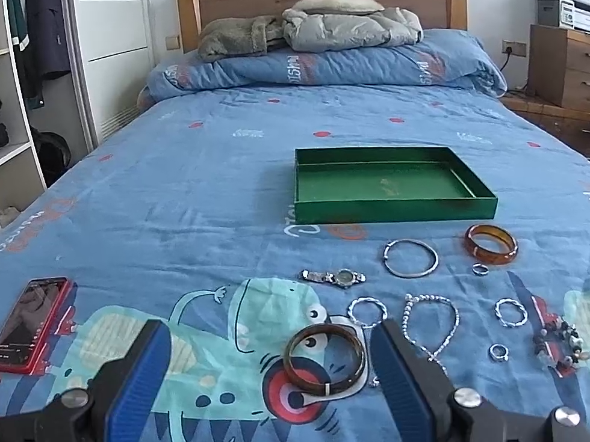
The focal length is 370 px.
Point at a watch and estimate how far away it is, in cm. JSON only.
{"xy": [334, 277], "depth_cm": 41.1}
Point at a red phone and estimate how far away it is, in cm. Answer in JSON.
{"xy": [31, 325], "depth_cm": 37.7}
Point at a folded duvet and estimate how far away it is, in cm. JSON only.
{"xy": [325, 62], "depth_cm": 137.4}
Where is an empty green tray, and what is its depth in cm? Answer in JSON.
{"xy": [484, 200], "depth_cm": 46.2}
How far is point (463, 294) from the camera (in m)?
0.360
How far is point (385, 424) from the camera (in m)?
0.257
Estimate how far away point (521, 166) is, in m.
0.642
